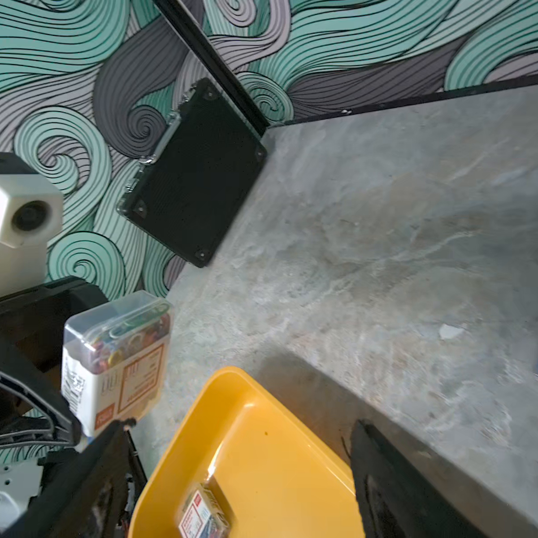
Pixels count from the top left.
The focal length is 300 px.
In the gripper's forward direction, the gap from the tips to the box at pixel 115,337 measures 43 mm.
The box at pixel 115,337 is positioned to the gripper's left.
